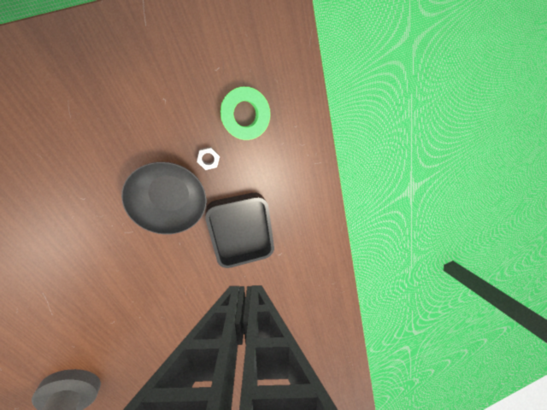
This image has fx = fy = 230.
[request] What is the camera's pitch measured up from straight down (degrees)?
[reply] 28°
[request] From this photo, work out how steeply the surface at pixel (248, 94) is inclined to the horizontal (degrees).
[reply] 0°
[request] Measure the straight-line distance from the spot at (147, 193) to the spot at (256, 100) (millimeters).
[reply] 190 millimeters
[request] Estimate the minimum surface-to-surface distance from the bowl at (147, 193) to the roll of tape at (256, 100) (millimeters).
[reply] 70 millimeters
